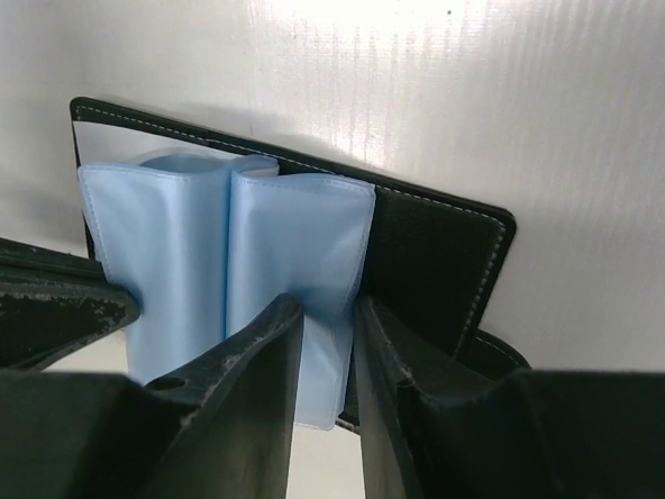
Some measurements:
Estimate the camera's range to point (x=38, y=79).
The camera is 0.17 m from point (x=38, y=79).

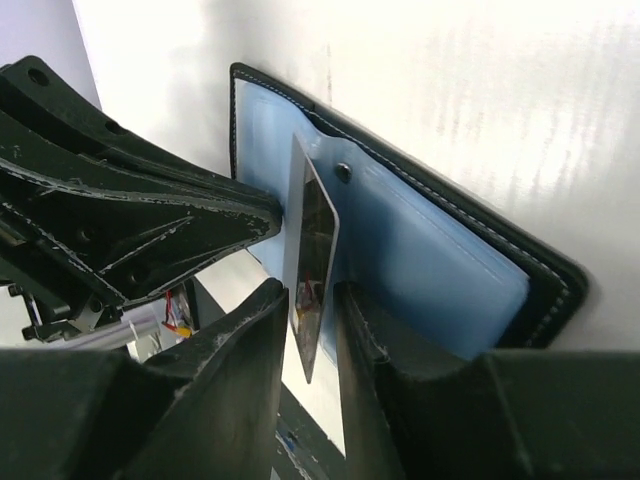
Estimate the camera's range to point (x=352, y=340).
The camera is 0.09 m from point (x=352, y=340).

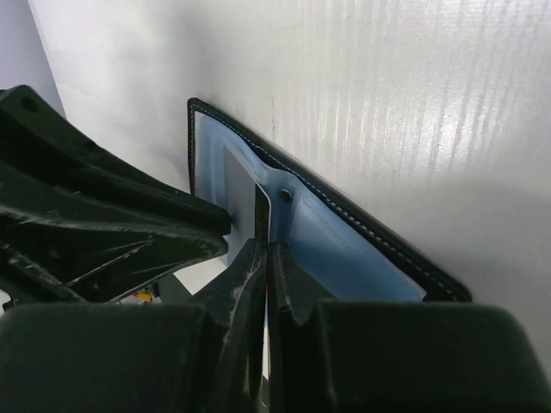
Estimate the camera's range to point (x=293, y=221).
The camera is 0.15 m from point (x=293, y=221).

